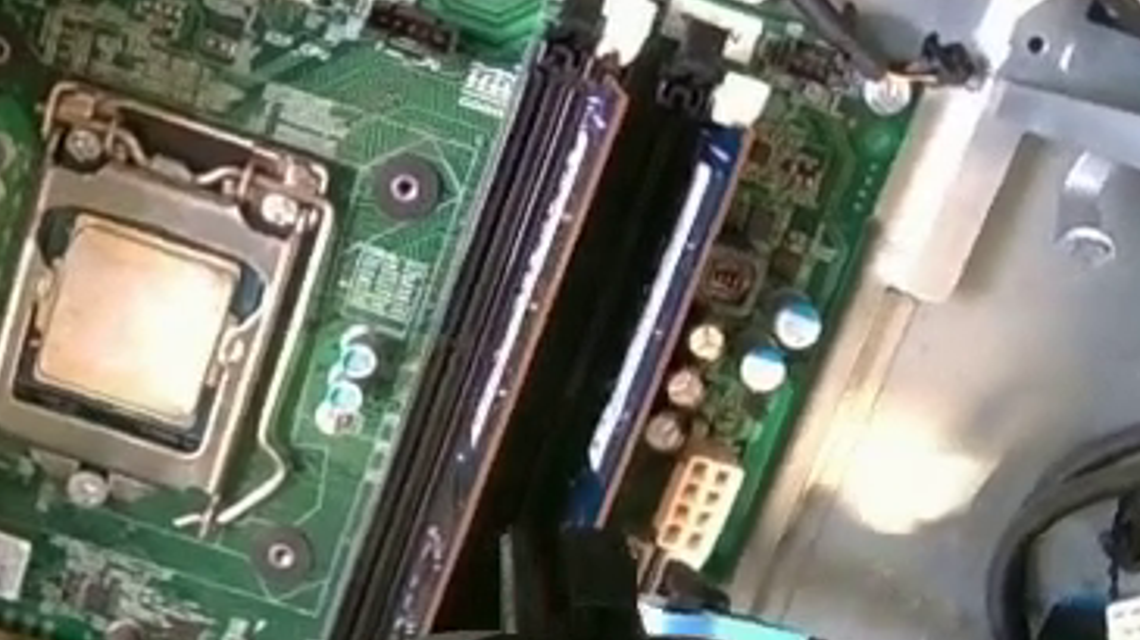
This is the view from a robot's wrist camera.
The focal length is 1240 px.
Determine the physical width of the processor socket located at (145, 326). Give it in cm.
5.1 centimeters.
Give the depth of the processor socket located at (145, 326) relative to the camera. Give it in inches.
8.6 inches.
